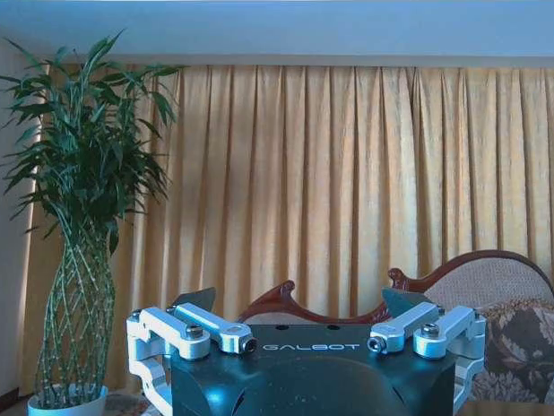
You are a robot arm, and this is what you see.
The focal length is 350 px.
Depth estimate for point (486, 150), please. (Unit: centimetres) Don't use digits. Two hundred forty-two centimetres.
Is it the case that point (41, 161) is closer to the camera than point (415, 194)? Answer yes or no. Yes.
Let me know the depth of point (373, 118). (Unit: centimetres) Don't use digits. Two hundred forty-four centimetres.
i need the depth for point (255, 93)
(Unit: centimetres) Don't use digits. Two hundred fifty centimetres.
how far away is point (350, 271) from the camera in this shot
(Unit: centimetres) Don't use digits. Two hundred thirty-four centimetres.
